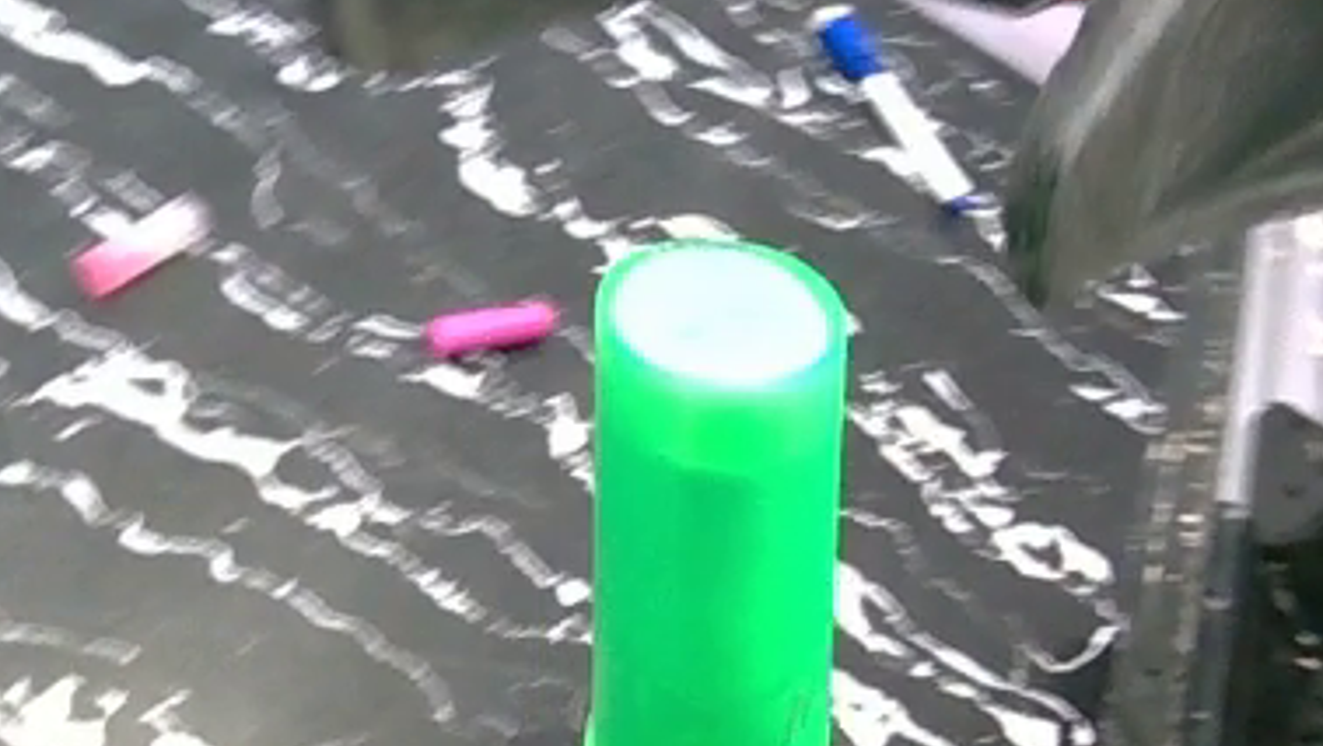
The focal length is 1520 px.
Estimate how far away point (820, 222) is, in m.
0.58
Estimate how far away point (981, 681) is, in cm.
48.6
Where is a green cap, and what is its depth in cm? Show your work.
Pixel: (715, 313)
Opposite edges: (597, 557), (835, 563)
Size in pixels = √((835 − 597)² + (563 − 557)²) = 238 px
Physical size ≈ 1.5 cm
Depth = focal length × physical size / size in pixels = 1520 × 1.5 / 238 = 9.6 cm
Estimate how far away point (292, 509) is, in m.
0.42
